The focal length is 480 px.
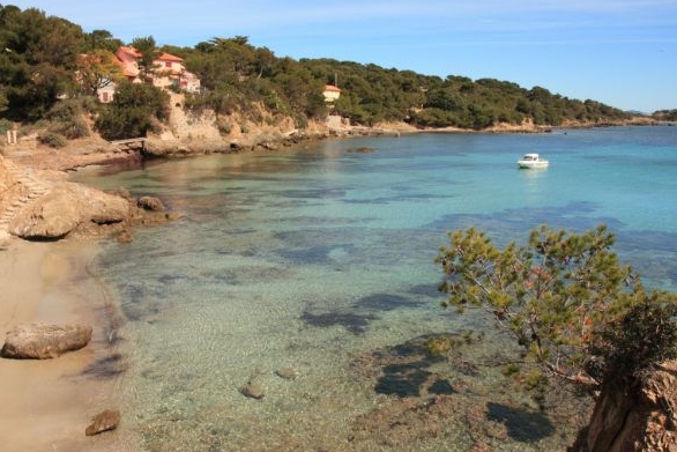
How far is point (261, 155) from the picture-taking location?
4938 cm

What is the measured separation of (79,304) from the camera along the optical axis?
1142cm

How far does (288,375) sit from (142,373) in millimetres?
2555

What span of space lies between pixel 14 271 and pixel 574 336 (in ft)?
44.3

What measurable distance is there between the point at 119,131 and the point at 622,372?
160 ft

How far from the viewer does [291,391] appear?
8.06 m

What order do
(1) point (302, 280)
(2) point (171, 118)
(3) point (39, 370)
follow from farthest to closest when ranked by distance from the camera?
(2) point (171, 118) > (1) point (302, 280) > (3) point (39, 370)

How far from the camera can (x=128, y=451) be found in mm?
6562

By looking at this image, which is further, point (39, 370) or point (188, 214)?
point (188, 214)

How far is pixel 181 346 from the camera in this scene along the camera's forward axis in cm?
958

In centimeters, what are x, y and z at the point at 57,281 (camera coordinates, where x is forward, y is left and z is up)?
(1278, 743, -146)

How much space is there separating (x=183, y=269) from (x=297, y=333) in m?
5.55

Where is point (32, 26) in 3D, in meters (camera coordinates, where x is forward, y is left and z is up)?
(40.66, 25.71, 16.82)

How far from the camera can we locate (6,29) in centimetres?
4359

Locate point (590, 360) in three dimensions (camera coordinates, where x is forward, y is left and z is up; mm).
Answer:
(4712, -2455, -1303)

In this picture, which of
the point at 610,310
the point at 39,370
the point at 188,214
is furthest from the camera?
the point at 188,214

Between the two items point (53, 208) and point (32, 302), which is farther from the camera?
point (53, 208)

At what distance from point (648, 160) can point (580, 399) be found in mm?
55539

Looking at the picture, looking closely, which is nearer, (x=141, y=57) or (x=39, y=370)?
(x=39, y=370)

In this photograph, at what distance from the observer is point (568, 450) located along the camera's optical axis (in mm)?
5060

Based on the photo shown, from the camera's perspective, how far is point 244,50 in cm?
7278

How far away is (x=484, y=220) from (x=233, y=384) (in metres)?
16.2

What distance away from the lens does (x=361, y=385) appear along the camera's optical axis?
819cm
